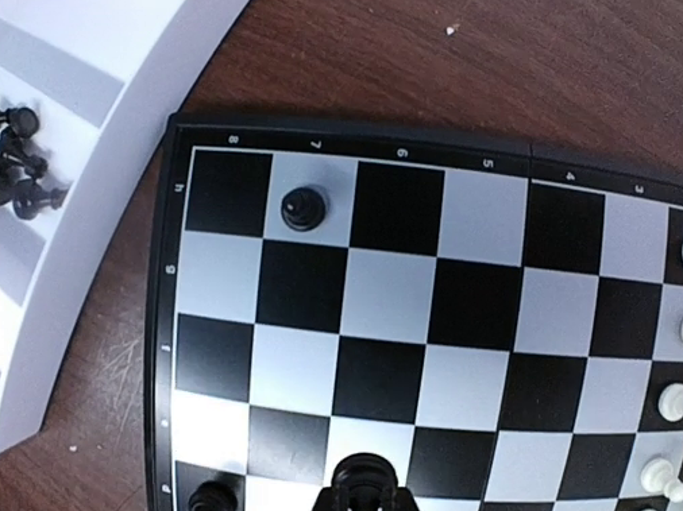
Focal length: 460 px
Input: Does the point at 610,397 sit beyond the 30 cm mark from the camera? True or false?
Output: false
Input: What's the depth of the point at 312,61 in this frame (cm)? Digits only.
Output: 18.0
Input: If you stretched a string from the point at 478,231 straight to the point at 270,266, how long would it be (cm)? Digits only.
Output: 7.6
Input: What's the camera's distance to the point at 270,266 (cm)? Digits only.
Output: 16.5
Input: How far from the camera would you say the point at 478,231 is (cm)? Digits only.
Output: 15.9
